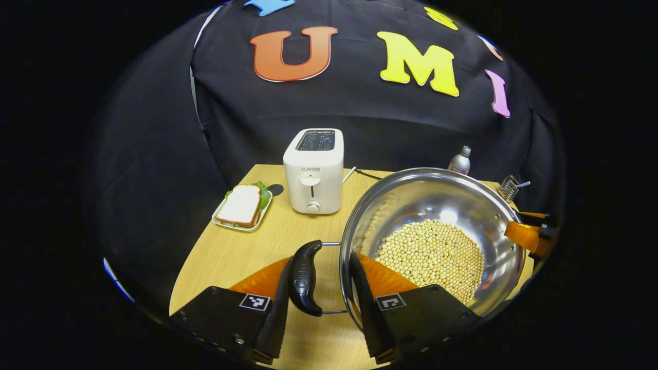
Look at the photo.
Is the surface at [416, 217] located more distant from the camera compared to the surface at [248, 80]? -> no
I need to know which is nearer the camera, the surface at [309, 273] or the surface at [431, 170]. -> The surface at [309, 273] is closest.
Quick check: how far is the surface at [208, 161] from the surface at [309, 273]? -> It's about 69.3 cm.
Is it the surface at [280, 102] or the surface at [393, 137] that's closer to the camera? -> The surface at [280, 102] is nearer the lens.
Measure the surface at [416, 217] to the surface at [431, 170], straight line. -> Looks like 8.2 cm.
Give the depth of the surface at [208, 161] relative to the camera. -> 55.6 cm or so.
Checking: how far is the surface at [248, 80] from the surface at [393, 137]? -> 59.9 cm
